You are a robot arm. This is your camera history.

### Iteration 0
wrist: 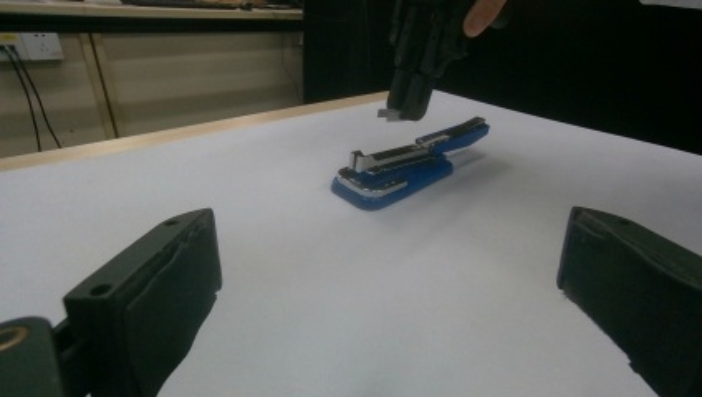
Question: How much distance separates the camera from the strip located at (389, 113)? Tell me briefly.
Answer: The camera is 32.5 cm from the strip located at (389, 113).

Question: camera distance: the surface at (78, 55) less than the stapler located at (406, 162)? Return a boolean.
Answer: false


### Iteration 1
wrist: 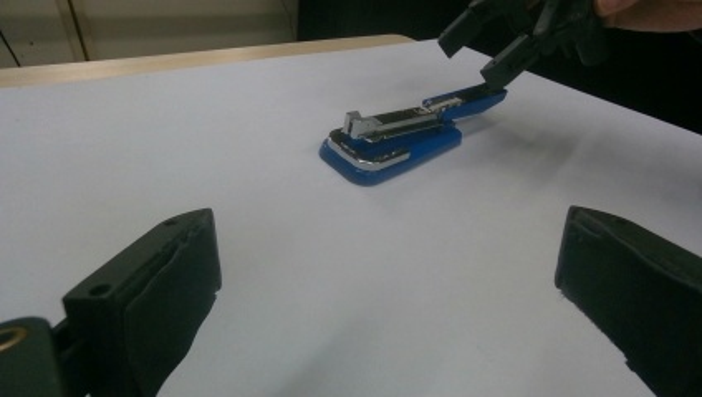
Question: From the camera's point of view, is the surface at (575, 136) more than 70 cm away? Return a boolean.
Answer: false

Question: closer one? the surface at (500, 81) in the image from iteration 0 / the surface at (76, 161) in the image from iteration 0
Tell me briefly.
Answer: Pretty sure it's the surface at (76, 161) in the image from iteration 0.

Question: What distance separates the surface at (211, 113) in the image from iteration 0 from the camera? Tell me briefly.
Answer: Looks like 148.5 cm.

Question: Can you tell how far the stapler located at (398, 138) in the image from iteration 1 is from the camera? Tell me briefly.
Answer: 27.9 cm.

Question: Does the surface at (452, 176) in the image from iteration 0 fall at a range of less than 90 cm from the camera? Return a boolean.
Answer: true

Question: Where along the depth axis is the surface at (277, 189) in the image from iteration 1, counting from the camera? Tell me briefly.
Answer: Somewhere near 23.8 cm.

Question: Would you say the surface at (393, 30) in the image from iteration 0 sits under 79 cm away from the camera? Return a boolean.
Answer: true

